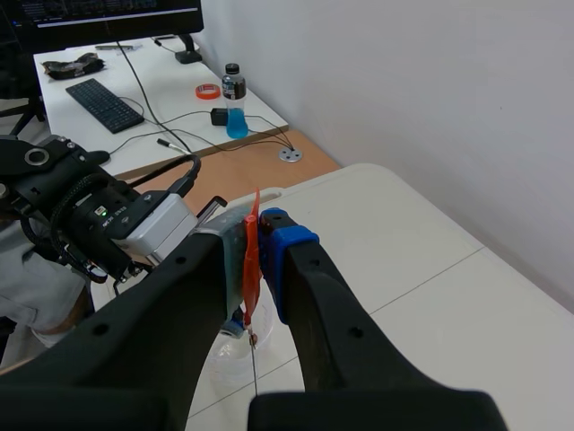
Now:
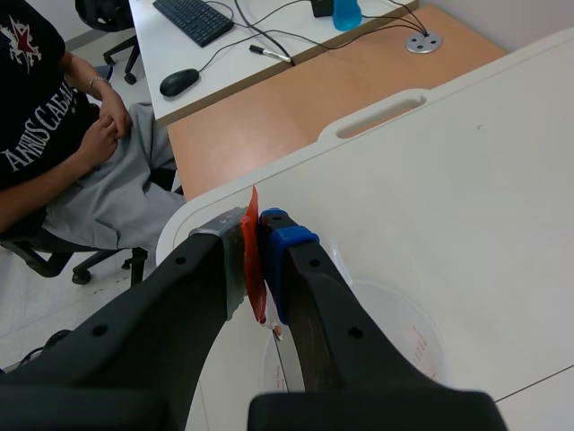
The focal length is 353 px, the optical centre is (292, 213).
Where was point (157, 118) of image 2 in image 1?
hidden
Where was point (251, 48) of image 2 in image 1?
[159, 140]
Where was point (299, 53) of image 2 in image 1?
[198, 150]
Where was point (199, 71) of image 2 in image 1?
[110, 153]
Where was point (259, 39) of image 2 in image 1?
[166, 135]
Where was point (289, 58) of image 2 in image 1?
[190, 153]
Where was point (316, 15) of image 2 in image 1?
[213, 123]
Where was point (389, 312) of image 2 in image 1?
[253, 313]
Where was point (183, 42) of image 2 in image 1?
[95, 127]
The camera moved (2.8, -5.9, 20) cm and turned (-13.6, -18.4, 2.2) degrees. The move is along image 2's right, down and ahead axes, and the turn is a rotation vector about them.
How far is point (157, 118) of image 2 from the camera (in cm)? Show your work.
Match in image 1: hidden, so can't triangulate
Estimated depth ≈ 82.9 cm
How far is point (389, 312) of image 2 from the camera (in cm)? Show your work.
Match in image 1: (253, 313)
Lens distortion: small
Corrected for the turn = (253, 313) rotated by (13.6, 18.4, -2.2) degrees = (370, 226)
Shift in y = 226 − 312 = -86 px
Pixels from centre = 226 − 213 = 13 px
Depth = (focal length × move down − pixels from centre × move ahead) ÷ shift = (353 × (-5.9) − 13 × 20) ÷ (-86) = (-2082.7 − 260) ÷ (-86) = -2342.7 ÷ (-86) = 27.2 cm
